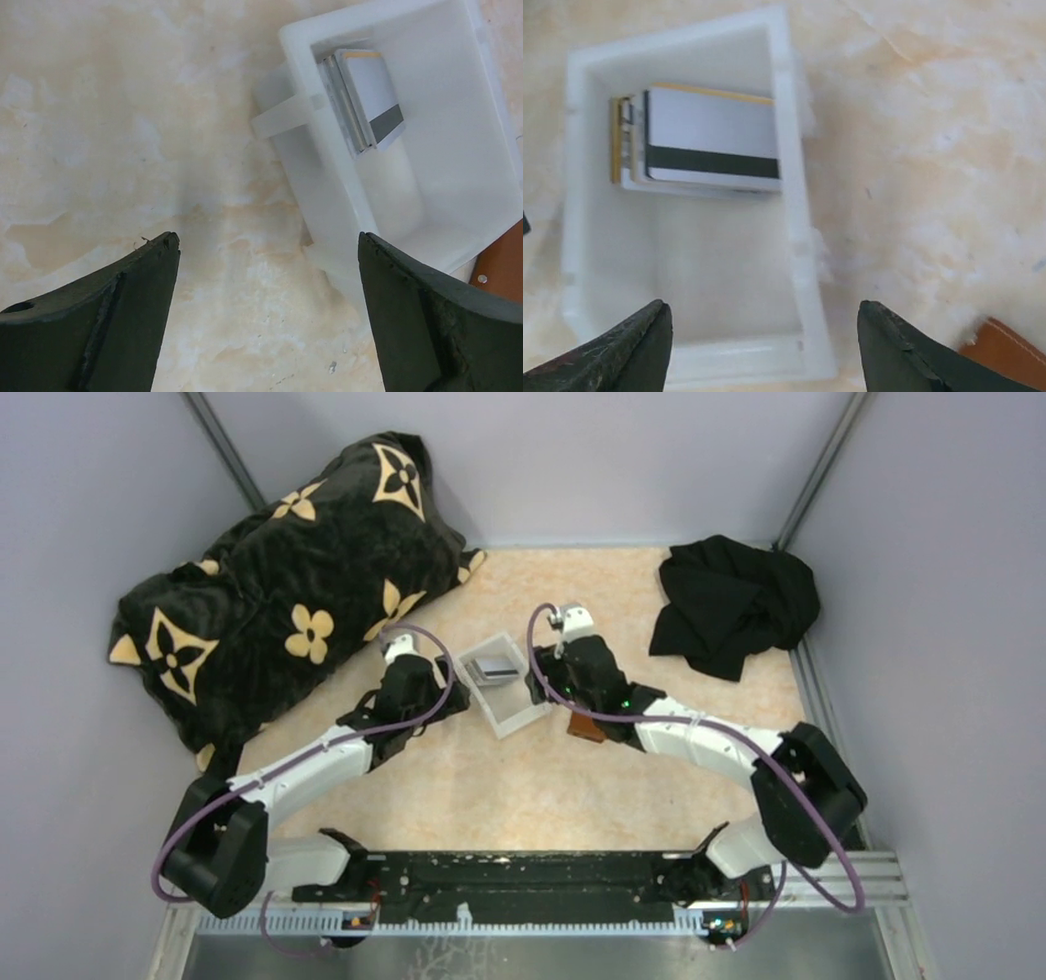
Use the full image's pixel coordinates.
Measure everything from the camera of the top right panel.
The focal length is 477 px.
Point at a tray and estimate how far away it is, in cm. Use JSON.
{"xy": [687, 274], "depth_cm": 29.5}
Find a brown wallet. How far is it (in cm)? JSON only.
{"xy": [1027, 356], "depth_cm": 22.9}
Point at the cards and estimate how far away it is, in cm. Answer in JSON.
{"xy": [709, 142], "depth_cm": 26.3}
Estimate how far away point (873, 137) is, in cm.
28.8
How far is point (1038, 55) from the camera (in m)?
0.28
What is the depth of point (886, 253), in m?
0.27
